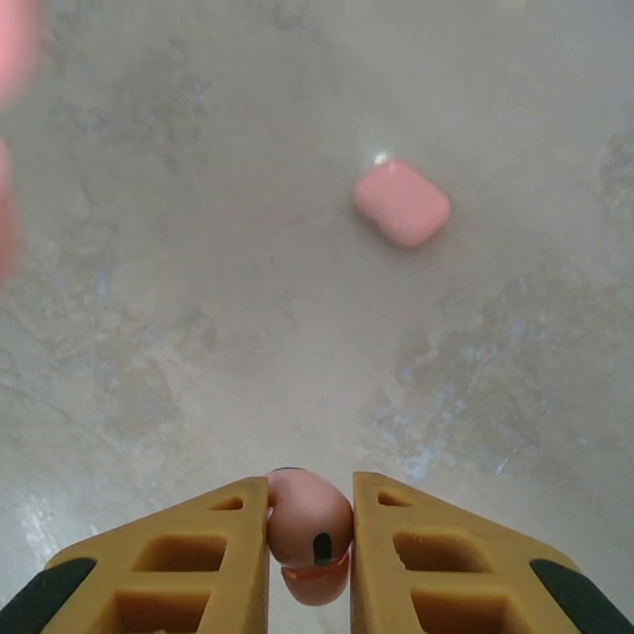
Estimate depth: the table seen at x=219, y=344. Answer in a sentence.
From where the picture was taken, the table is about 313 mm away.

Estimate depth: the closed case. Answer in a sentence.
From where the picture was taken, the closed case is about 323 mm away.

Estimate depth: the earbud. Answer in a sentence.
From where the picture was taken, the earbud is about 82 mm away.

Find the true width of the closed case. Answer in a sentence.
The width of the closed case is 61 mm.

